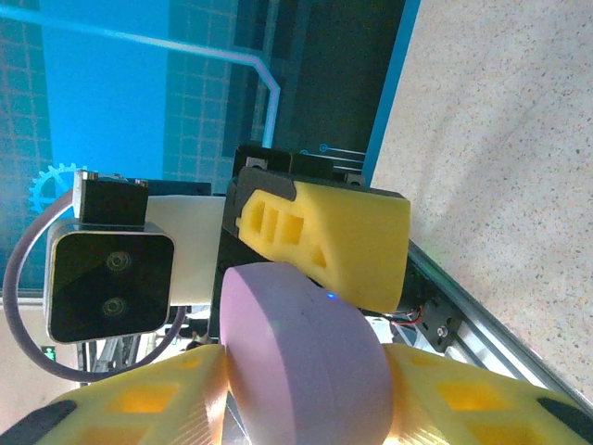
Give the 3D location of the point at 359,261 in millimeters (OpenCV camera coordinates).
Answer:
(15, 9, 89)

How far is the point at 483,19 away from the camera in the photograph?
46.3 centimetres

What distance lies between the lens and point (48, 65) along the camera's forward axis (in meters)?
0.596

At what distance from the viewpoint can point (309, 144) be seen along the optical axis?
2.468 ft

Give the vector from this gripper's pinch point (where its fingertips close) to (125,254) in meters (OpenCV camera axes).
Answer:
(-0.064, -0.024, 0.038)

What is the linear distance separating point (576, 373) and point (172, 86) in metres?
0.694

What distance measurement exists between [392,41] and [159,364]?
2.508ft

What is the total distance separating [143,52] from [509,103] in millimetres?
571

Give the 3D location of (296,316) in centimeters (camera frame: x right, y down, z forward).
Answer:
(0.0, 1.9, 7.4)

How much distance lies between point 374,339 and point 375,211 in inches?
1.31

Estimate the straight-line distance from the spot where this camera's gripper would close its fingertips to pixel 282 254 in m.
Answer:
0.029

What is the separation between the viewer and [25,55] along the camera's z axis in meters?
0.584

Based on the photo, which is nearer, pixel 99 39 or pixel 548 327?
pixel 548 327

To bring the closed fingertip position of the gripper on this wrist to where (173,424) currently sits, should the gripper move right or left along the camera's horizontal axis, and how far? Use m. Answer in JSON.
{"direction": "left", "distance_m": 0.021}

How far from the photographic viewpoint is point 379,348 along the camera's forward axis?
0.077 metres

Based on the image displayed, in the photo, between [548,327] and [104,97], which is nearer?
[548,327]

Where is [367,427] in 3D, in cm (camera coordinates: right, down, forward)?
(1.3, 3.9, 6.9)

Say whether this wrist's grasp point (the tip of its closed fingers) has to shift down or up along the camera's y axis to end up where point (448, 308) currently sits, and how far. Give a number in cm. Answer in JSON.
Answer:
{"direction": "down", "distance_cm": 7.3}

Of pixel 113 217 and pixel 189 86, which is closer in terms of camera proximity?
pixel 113 217

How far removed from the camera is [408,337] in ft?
1.856

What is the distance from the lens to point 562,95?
0.352 meters

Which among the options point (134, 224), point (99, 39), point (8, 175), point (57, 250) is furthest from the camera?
point (8, 175)

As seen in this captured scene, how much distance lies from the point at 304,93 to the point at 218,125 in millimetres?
179

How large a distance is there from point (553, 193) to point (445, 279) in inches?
7.23

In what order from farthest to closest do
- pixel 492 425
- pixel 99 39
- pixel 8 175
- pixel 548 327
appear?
pixel 8 175 → pixel 99 39 → pixel 548 327 → pixel 492 425

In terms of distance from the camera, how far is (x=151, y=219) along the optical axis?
0.156 m

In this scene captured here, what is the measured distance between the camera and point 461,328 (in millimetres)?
457
